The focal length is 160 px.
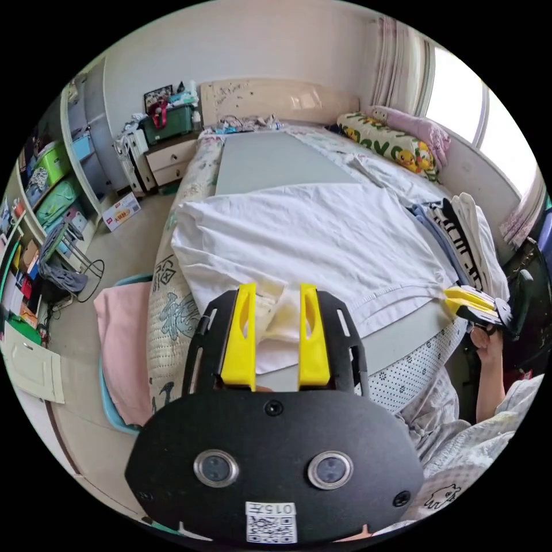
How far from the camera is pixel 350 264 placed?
0.928 feet

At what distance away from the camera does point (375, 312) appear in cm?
23.7

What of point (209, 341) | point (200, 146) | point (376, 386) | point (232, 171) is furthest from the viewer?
point (200, 146)

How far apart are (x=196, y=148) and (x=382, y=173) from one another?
5.153 feet

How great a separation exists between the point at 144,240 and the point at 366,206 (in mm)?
1567

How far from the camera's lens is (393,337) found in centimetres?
21.4

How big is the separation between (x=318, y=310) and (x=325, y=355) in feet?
0.099

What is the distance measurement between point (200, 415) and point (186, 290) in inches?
10.18

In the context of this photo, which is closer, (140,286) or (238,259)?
(238,259)

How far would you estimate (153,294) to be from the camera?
277mm

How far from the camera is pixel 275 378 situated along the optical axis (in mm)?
182

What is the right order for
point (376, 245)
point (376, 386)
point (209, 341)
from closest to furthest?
1. point (209, 341)
2. point (376, 386)
3. point (376, 245)

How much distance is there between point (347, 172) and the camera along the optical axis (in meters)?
0.562

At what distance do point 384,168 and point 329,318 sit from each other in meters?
0.949

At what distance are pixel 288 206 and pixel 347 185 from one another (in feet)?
0.887

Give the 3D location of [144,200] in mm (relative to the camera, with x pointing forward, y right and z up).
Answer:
(1401, -1605, 974)

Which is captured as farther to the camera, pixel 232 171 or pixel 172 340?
pixel 232 171

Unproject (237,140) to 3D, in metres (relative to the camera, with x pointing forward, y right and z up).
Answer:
(0.869, -0.287, 1.008)

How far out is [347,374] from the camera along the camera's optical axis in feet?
0.199

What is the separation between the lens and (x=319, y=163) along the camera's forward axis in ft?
1.924

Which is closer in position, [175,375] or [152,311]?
[175,375]

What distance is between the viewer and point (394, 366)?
0.190m

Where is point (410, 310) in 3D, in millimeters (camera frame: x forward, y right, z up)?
(234, 246, -53)
